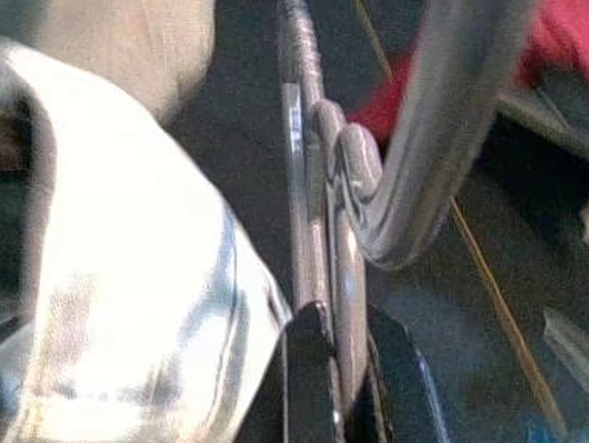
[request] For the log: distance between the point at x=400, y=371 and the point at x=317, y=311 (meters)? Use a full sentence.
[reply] The point at x=400, y=371 and the point at x=317, y=311 are 0.016 m apart.
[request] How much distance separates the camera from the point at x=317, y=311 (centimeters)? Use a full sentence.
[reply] Relative to the camera, the point at x=317, y=311 sits at a depth of 9.0 cm.
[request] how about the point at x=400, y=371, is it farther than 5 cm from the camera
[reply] Yes
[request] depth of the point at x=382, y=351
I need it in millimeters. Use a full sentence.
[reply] The estimated depth of the point at x=382, y=351 from the camera is 82 mm.
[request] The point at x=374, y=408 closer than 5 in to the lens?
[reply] Yes
